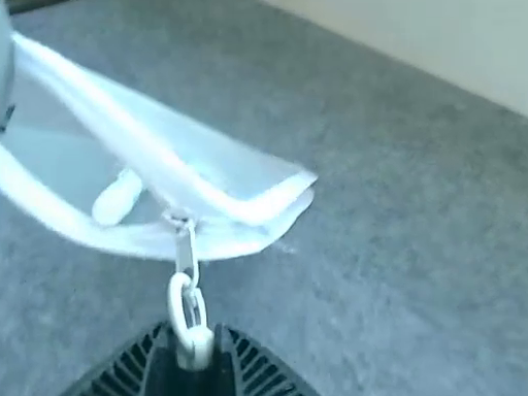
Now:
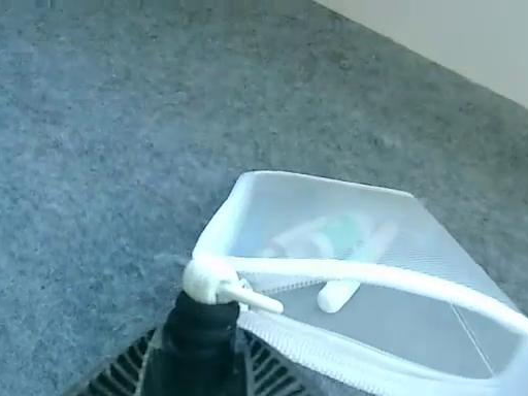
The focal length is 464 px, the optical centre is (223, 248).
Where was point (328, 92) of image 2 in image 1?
[505, 194]
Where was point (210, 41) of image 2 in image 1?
[348, 125]
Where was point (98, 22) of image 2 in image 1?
[220, 98]
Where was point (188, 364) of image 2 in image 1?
moved
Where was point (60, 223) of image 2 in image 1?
hidden
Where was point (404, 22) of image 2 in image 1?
out of view
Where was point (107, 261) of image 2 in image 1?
out of view
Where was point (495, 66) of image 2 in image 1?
out of view
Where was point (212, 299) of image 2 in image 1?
moved
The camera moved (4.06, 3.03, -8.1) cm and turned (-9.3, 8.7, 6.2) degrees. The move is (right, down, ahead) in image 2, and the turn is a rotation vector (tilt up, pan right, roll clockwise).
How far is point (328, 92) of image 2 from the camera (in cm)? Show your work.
Match in image 1: (505, 194)
Lens distortion: small
With the camera's turn undone = (505, 194) rotated by (9.3, -8.7, -6.2) degrees = (413, 97)
Disparity in x = 413 - 328 = 85 px
Pixels from centre = 413 - 223 = 190 px
Depth = (focal length · move right - pixels from centre · move ahead) / disparity = (464 · 4.06 - 190 · (-8.1)) / 85 = (1883.84 - (-1539)) / 85 = 3422.84 / 85 = 40.3 cm
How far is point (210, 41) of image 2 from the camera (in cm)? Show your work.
Match in image 1: (348, 125)
Lens distortion: small
With the camera's turn undone = (348, 125) rotated by (9.3, -8.7, -6.2) degrees = (262, 35)
Disparity in x = 262 - 210 = 52 px
Pixels from centre = 262 - 223 = 39 px
Depth = (focal length · move right - pixels from centre · move ahead) / disparity = (464 · 4.06 - 39 · (-8.1)) / 52 = (1883.84 - (-315.9)) / 52 = 2199.74 / 52 = 42.3 cm
